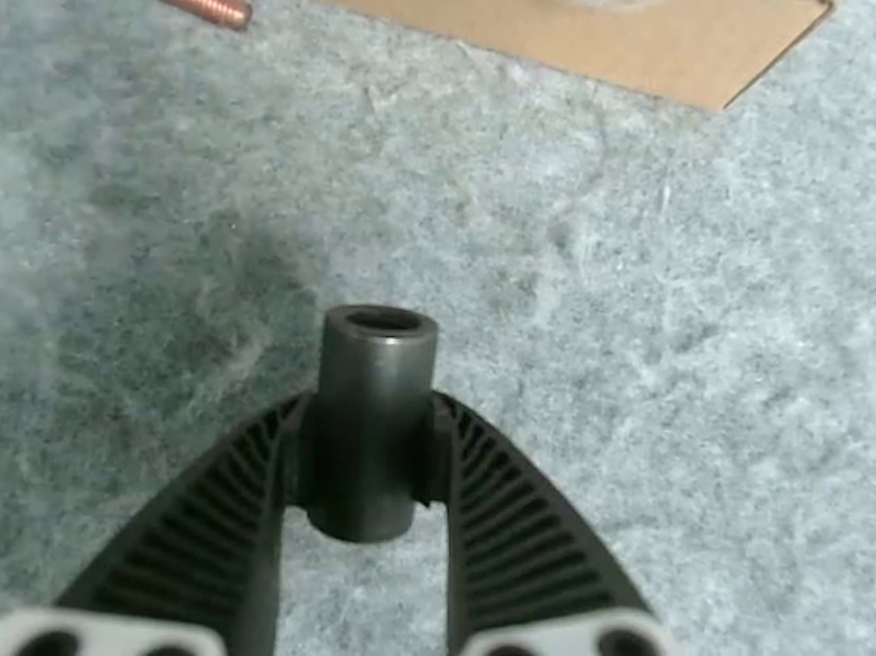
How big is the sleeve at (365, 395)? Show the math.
Real size ≈ 3.9 cm
Edge pixels: (365, 305), (365, 542)
Size in the image = 542 − 305 = 237 px
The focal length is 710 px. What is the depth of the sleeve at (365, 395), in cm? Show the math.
Depth = focal length × real size ÷ size in the image = 710 × 3.9 ÷ 237 = 11.7 cm
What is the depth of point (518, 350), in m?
0.184
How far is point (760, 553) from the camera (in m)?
0.177
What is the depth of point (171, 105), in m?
0.190
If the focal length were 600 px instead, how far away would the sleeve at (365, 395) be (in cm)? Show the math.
Depth = focal length × real size ÷ size in the image = 600 × 3.9 ÷ 237 = 9.9 cm
